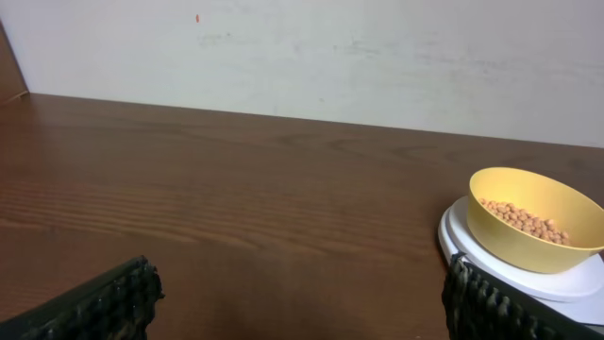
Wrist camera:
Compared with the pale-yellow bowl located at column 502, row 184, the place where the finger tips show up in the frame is lower.
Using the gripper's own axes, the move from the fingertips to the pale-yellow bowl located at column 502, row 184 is 0.22 m right, 0.09 m down and 0.22 m forward.
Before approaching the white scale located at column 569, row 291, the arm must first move 0.23 m right and 0.14 m down.
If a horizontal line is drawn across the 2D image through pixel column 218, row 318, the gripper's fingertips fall above it.
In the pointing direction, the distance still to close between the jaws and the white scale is 0.12 m.
